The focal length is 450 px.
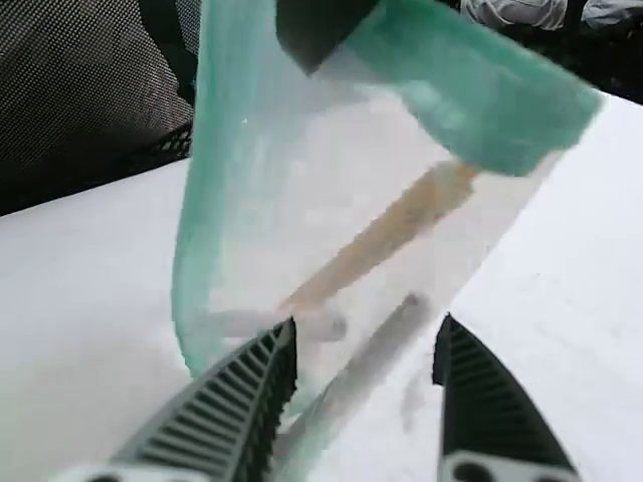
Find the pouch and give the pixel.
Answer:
[331,202]

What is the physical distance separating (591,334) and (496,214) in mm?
135

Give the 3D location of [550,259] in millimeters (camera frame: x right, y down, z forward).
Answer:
(183, 14, 367)

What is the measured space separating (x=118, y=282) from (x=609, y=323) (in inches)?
14.25

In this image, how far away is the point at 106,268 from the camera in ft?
1.197

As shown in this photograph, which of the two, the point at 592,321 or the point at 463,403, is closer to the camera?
the point at 463,403

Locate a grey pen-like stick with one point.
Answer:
(377,347)

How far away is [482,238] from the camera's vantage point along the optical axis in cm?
38.6

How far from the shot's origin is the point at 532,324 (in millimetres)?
319

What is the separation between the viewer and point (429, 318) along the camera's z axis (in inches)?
12.76

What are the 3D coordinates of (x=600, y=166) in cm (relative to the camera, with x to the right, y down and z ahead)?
(28.4, -7.8, 46.8)

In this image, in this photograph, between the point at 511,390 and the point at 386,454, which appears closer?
the point at 511,390

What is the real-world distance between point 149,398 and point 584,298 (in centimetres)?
30.9

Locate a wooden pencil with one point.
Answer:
(392,229)

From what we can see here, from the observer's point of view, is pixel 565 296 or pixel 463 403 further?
pixel 565 296

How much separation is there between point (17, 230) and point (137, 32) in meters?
0.264

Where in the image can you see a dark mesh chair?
[80,89]

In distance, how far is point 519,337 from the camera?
0.311 meters

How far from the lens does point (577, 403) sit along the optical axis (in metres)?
0.275

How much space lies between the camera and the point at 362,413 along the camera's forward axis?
0.272 metres

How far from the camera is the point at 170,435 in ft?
0.282
